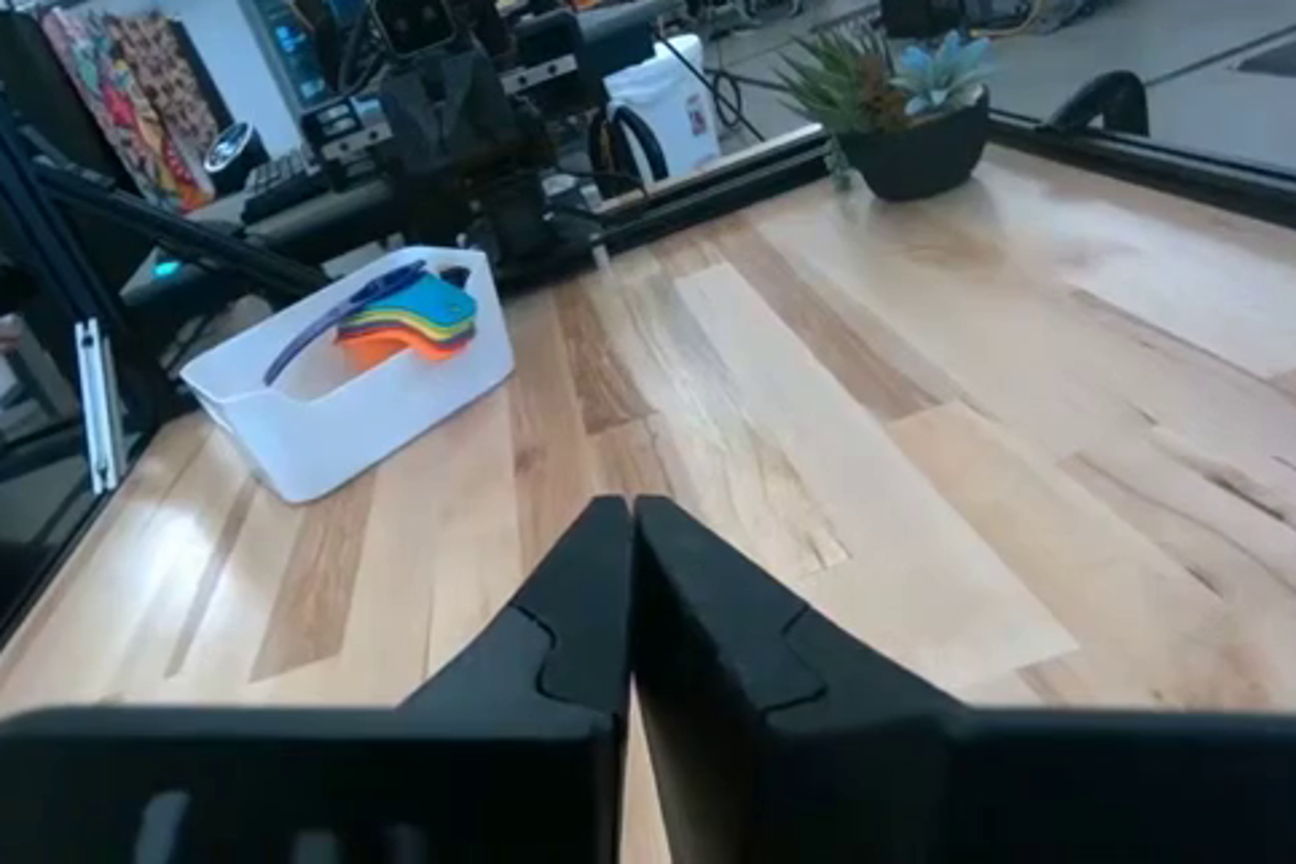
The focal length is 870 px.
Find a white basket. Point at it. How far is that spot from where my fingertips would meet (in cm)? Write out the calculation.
Where the fingertips would meet: at (628, 534), depth ≈ 10.9 cm
White basket: at (317, 425), depth ≈ 52.0 cm
Forward = object depth - fingertip depth = 52.0 - 10.9 = 41.1 cm
Right of the fingertips ≈ -14.5 cm
Down from the fingertips ≈ 0.5 cm
Distance = √(forward² + right² + down²) = √(41.1² + (-14.5)² + 0.5²) = 43.6 cm
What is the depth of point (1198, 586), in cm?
26.8
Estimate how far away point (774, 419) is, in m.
0.43
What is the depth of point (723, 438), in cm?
43.6
